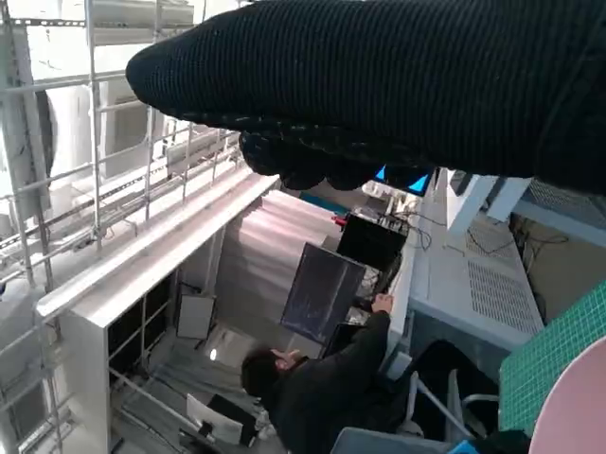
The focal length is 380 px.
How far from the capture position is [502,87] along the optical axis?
5.4 centimetres

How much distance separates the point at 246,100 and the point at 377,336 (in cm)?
126.3

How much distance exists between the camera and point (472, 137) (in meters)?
0.057

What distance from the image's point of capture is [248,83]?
6.8 cm

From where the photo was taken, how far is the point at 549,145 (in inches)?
2.10

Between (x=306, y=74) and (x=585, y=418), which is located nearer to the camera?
(x=306, y=74)

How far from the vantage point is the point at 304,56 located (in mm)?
63

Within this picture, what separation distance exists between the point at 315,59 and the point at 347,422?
1.224m

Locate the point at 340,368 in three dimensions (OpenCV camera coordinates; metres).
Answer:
(0.120, 0.445, 1.183)

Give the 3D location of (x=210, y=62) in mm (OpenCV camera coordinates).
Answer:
(-17, -30, 70)

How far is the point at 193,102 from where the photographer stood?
75mm

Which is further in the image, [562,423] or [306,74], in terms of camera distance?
[562,423]

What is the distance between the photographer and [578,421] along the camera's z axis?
28.0 centimetres

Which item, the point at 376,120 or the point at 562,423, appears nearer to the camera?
the point at 376,120

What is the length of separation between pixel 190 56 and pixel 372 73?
3.5 centimetres

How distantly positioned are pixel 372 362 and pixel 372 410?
14.0cm

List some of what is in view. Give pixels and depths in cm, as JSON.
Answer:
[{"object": "person", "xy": [322, 388], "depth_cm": 115.2}]

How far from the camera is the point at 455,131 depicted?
58 mm
